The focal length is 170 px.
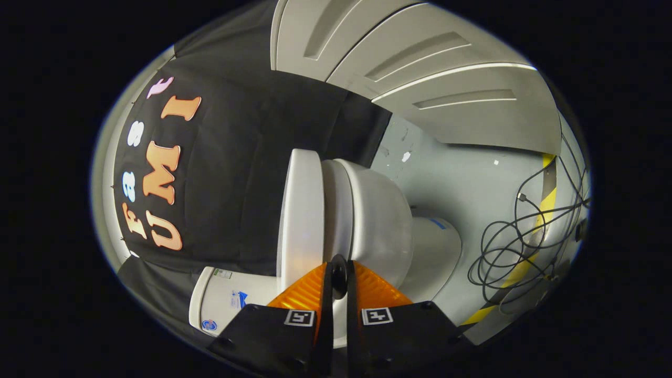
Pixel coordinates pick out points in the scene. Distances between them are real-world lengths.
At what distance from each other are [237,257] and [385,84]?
131.8 centimetres

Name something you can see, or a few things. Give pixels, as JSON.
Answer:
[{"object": "toilet lid", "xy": [302, 216]}, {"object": "bowl", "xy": [375, 216]}]

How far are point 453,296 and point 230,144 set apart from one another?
1326 millimetres

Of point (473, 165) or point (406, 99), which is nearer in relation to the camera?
point (406, 99)

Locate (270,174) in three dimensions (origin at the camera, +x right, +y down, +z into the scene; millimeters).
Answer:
(-410, -142, 924)

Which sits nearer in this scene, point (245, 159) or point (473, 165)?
point (473, 165)

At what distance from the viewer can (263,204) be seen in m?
0.960

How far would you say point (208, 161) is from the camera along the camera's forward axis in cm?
73.0

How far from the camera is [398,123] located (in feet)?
3.002

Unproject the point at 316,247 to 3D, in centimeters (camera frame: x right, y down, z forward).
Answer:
(-2.3, 5.4, 15.0)

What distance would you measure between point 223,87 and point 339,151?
896 millimetres

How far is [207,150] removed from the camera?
0.707 m

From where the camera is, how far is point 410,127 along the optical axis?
0.826 m

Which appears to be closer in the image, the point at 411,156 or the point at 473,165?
the point at 473,165

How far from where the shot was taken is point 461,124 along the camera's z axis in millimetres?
342

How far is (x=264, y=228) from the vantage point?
1004 millimetres

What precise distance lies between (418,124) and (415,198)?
1.444 ft

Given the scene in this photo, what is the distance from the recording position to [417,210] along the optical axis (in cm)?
76.5
